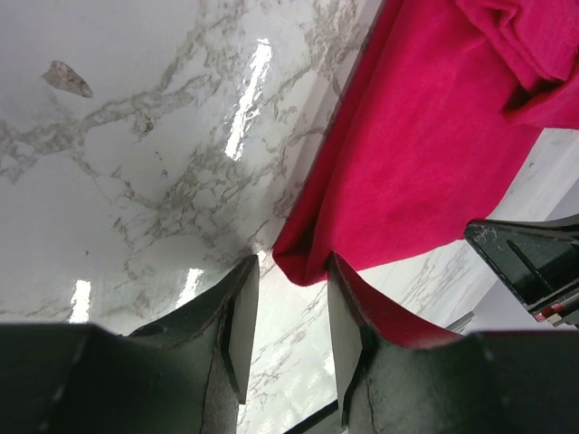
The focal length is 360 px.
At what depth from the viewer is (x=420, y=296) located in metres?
0.37

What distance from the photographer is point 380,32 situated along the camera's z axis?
4.67 inches

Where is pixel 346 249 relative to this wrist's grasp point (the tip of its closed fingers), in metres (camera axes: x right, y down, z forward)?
(0.026, -0.004, 0.018)

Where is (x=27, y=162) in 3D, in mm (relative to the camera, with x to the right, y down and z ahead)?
(-60, -13, 78)

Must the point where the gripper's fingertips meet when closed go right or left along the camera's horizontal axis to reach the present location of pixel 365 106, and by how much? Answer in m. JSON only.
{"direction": "right", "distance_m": 0.027}

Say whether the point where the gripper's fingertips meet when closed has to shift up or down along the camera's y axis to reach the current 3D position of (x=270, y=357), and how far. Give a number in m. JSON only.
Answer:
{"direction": "down", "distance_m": 0.069}

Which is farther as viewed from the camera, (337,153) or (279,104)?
(337,153)

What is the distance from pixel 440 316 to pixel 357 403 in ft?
1.63

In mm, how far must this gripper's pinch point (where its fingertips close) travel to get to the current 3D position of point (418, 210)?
93

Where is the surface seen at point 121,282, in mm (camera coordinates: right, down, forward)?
(-56, 21, 114)

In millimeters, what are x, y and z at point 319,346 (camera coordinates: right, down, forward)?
(19, 97, 268)

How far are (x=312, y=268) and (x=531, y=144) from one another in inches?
8.01

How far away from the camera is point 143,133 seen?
0.09 metres

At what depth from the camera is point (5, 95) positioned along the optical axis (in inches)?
2.72

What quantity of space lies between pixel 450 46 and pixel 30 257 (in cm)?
15.2

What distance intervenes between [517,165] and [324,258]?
19.6cm

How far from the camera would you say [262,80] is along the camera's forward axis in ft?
0.34

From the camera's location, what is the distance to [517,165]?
0.26 metres

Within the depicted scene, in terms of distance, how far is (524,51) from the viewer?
14.3 cm

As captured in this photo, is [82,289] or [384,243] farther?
[384,243]

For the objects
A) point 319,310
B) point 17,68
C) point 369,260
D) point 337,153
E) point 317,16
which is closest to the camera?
point 17,68

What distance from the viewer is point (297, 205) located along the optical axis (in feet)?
0.48

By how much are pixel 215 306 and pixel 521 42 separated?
0.488ft

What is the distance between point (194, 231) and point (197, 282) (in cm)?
2.6

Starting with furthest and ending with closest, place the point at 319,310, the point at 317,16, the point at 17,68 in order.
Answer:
the point at 319,310
the point at 317,16
the point at 17,68

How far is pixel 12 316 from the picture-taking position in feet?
0.32
